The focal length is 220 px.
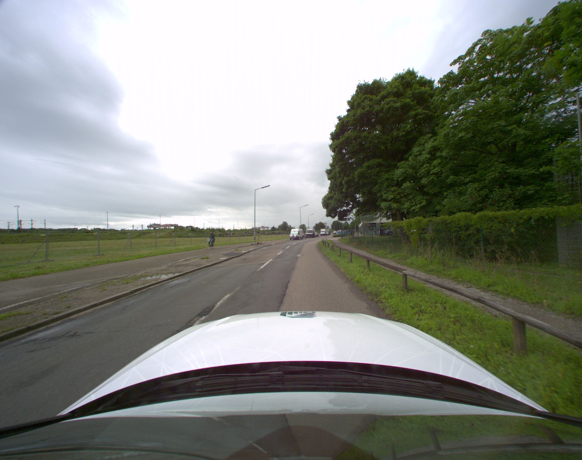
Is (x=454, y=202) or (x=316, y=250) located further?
(x=316, y=250)

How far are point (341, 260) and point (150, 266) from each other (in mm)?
9949

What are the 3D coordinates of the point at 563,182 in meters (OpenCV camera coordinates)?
(11.20, -1.90, 9.07)

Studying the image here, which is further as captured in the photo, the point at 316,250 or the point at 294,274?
the point at 316,250

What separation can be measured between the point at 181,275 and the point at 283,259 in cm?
519

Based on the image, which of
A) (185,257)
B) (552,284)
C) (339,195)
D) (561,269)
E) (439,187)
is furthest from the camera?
(339,195)

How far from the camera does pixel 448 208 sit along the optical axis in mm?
9851

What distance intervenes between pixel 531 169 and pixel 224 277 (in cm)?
1240

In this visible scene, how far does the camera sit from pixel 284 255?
1435cm

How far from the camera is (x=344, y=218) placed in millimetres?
25492

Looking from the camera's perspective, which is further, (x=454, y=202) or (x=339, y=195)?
(x=339, y=195)

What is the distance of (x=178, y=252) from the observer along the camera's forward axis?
62.0 ft

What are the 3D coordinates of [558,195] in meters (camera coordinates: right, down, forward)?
(9.58, -1.19, 7.94)

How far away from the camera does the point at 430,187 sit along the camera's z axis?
40.3ft

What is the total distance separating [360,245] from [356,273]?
12785mm

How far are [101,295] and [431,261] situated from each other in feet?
35.1

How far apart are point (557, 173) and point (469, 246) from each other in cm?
464

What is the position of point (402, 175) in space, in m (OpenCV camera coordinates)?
(6.47, -3.15, 13.14)

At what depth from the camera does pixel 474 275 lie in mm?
5765

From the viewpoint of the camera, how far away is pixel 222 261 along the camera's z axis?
45.7ft

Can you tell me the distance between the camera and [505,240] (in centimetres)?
814

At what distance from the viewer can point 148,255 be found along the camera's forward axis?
1596 cm

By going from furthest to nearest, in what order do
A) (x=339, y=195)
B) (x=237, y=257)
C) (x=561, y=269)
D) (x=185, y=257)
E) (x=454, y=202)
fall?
(x=339, y=195) → (x=237, y=257) → (x=185, y=257) → (x=454, y=202) → (x=561, y=269)
